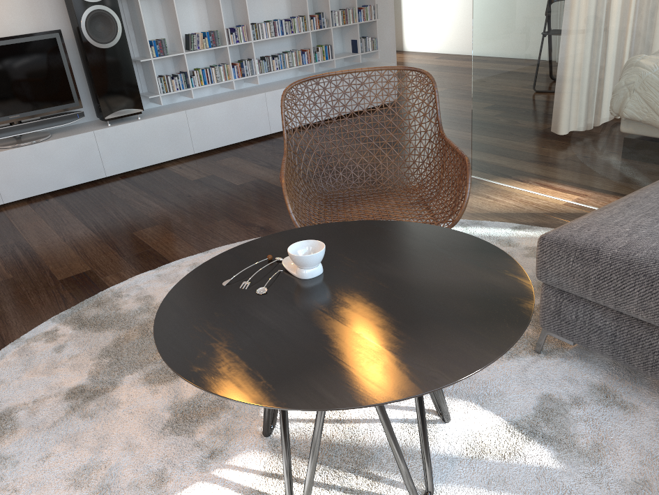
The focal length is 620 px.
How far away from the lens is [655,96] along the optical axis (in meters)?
2.52

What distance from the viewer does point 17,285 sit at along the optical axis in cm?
277

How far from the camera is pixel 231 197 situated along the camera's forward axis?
11.8ft

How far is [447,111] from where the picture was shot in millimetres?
4994

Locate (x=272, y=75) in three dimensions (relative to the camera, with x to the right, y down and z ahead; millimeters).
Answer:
(-458, -1377, 5078)

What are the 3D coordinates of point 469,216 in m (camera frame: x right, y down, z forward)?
(0.67, -0.15, 2.96)

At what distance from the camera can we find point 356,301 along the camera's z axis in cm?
135

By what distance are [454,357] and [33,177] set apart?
11.6 feet

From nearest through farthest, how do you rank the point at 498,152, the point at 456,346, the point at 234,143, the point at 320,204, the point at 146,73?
the point at 456,346 → the point at 320,204 → the point at 498,152 → the point at 146,73 → the point at 234,143

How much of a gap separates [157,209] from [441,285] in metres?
2.49

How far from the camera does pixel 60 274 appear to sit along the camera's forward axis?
2839 millimetres

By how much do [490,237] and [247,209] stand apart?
1347mm

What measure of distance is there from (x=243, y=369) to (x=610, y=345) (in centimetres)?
105

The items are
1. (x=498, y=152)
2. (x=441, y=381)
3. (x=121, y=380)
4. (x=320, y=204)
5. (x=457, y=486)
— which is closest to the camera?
(x=441, y=381)

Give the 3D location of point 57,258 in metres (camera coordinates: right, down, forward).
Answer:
(-1.32, 0.06, 3.01)

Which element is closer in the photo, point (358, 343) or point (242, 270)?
point (358, 343)

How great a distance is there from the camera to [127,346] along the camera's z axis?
2178mm

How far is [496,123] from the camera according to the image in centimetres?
323

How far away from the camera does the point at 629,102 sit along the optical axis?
8.59 ft

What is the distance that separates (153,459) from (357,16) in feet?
14.2

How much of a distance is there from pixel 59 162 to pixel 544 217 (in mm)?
2949

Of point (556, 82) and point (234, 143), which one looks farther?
point (234, 143)

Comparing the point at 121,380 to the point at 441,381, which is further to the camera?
the point at 121,380
